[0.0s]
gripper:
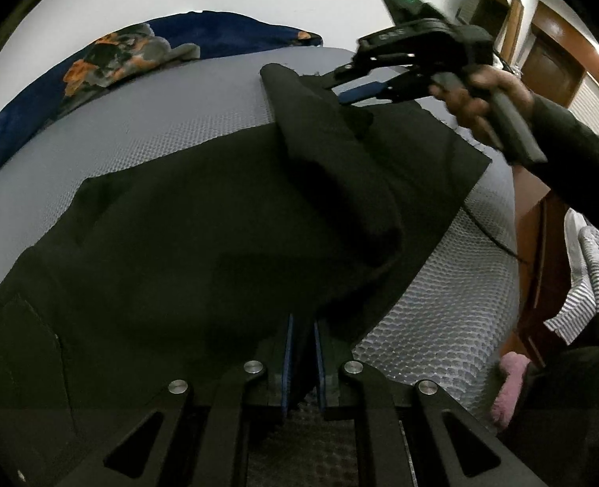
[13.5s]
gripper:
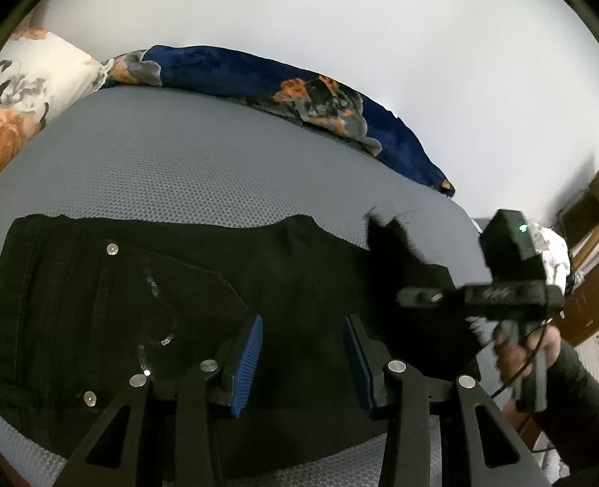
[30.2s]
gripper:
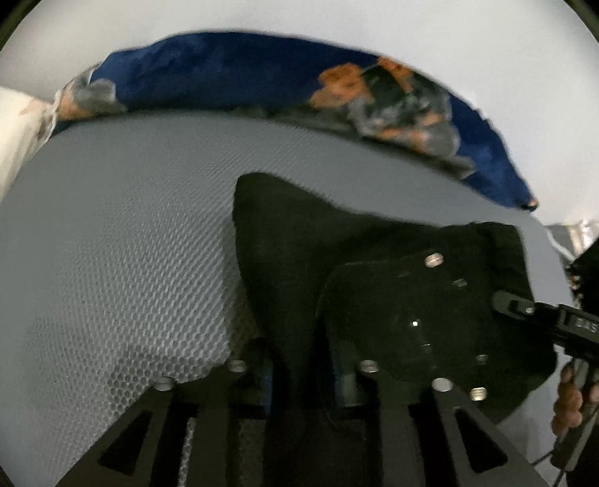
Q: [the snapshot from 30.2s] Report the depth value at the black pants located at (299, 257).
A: The camera is 13.3 cm from the black pants located at (299, 257).
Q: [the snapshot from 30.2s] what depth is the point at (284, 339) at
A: The point at (284, 339) sits about 10.9 cm away.
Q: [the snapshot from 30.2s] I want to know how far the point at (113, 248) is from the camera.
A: Roughly 14.8 cm.
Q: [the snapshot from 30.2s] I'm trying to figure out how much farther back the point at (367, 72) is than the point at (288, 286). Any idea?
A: Roughly 11.6 cm farther from the camera.
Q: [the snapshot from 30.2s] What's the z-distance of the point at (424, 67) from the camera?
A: Roughly 28.0 cm.
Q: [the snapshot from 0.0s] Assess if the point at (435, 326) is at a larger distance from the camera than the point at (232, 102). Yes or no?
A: No.
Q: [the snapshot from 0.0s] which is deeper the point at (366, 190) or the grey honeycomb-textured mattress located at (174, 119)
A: The grey honeycomb-textured mattress located at (174, 119) is the more distant one.
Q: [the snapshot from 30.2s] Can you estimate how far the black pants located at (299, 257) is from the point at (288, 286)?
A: The distance is about 1.9 cm.
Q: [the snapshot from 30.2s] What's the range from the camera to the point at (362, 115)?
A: Close to 27.5 cm.
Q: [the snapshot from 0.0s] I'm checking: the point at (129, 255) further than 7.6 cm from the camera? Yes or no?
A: Yes.
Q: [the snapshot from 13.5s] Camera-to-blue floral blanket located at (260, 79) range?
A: The depth is 40.9 cm.
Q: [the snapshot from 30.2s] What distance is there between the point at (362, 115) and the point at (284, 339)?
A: That's roughly 28.2 cm.
